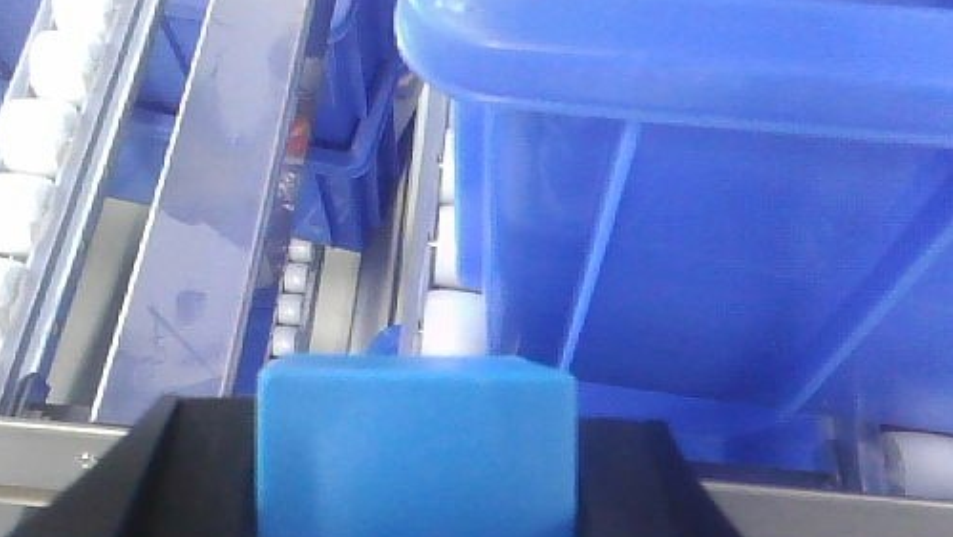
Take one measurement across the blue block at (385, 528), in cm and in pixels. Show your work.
Actual size ≈ 3.3 cm
Endpoints: (260, 526), (573, 531)
Size in the image = sqrt((573 - 260)^2 + (531 - 526)^2) = 313 px
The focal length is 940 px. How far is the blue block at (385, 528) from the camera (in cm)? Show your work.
Depth = focal length * actual size / size in the image = 940 * 3.3 / 313 = 9.9 cm
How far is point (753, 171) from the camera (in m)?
0.19
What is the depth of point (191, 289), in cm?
30.6
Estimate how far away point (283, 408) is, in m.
0.10
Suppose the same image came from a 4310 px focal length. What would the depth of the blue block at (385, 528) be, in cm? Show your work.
Depth = focal length * actual size / size in the image = 4310 * 3.3 / 313 = 45.4 cm
